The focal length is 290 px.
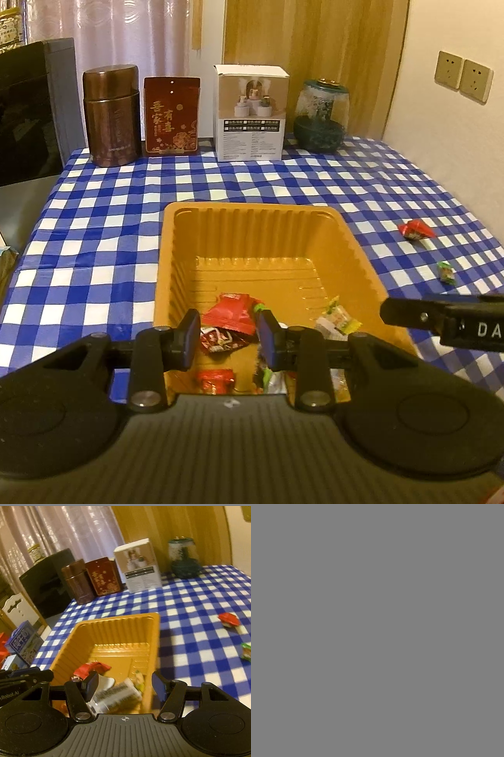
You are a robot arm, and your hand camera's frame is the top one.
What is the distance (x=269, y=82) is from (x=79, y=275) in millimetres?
446

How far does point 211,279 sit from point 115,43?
1361 millimetres

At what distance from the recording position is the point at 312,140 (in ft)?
2.004

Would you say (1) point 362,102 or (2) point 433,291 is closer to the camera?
(2) point 433,291

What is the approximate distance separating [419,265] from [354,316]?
0.186 meters

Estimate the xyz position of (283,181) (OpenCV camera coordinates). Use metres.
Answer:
(0.059, -0.130, 0.520)

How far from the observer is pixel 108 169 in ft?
1.626

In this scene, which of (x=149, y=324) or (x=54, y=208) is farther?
(x=54, y=208)

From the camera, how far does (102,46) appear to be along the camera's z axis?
985 mm

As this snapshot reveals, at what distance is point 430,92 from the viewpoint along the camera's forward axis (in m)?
0.564

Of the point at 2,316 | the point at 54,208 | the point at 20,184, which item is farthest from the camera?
the point at 20,184

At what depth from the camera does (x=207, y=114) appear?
598 mm

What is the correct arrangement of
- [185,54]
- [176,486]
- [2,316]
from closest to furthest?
1. [176,486]
2. [2,316]
3. [185,54]

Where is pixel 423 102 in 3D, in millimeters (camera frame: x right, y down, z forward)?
(468, -390, 598)

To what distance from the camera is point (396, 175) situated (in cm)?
61.0

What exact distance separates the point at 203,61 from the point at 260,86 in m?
0.408

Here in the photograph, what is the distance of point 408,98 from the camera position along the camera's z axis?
0.643 meters

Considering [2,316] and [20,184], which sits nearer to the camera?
[2,316]

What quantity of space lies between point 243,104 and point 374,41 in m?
0.453

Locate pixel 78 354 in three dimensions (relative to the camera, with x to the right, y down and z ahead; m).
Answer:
(-0.054, 0.033, 0.075)

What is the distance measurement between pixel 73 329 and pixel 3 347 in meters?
0.092

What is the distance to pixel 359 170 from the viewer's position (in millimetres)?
593

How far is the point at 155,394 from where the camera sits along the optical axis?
0.202 ft
